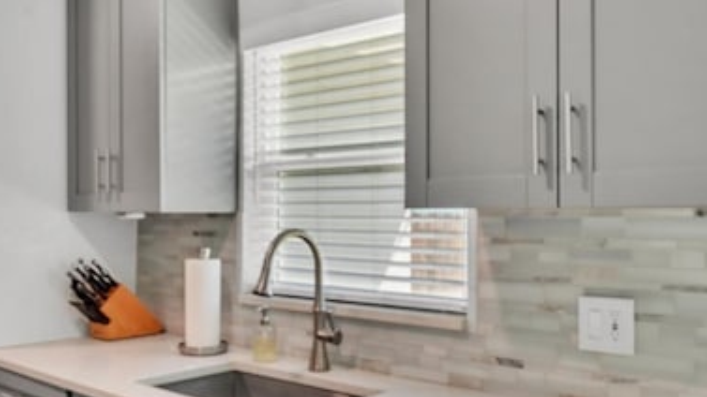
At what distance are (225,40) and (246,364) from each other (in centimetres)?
112

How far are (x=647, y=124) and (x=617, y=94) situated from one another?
81 millimetres

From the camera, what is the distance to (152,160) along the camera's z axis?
2488 millimetres

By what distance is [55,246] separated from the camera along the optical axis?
9.23 feet

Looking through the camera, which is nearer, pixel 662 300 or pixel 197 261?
pixel 662 300

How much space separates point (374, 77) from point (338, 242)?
53 centimetres

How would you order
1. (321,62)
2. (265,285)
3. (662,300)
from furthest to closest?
(321,62), (265,285), (662,300)

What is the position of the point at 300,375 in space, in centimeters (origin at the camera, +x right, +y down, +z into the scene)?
(-15, 51, 218)

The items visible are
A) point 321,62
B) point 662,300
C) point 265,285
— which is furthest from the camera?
point 321,62

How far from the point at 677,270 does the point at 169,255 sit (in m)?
1.92

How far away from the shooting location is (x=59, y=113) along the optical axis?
9.37 feet

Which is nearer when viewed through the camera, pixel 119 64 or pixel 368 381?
pixel 368 381

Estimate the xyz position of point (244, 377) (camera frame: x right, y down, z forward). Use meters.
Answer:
(-0.34, 0.56, 2.35)

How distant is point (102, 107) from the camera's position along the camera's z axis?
272 centimetres

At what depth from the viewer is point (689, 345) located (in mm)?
1620

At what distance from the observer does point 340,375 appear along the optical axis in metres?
2.16

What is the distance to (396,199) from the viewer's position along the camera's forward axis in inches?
89.5

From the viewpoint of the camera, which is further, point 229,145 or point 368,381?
point 229,145

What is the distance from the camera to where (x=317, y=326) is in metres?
2.18

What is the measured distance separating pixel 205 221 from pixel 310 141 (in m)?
0.57

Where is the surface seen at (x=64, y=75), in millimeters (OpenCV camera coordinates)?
(-1093, -463, 2886)

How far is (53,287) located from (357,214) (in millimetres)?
1237

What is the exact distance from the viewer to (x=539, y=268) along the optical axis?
1.86 m
